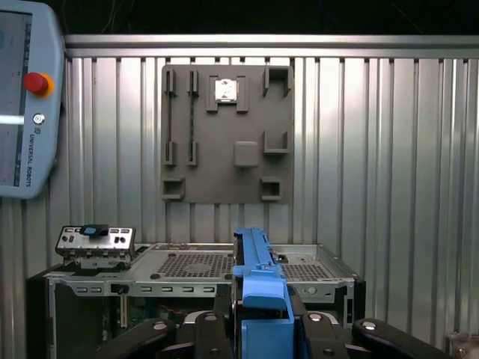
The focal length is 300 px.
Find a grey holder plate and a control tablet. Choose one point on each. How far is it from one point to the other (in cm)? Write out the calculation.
Grey holder plate: at (228, 134), depth ≈ 46.7 cm
Control tablet: at (22, 98), depth ≈ 44.1 cm
Gap in the image plane ≈ 31.4 cm
Depth gap = 46.7 − 44.1 = 2.6 cm
Distance = √(gap in the image plane² + depth gap²) = √(31.4² + 2.6²) = 31.5 cm
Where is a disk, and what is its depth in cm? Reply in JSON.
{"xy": [258, 273], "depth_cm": 13.8}
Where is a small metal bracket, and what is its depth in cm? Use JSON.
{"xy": [94, 242], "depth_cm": 34.8}
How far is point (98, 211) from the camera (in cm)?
48.3
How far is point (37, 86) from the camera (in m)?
0.421
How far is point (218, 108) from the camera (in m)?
0.465
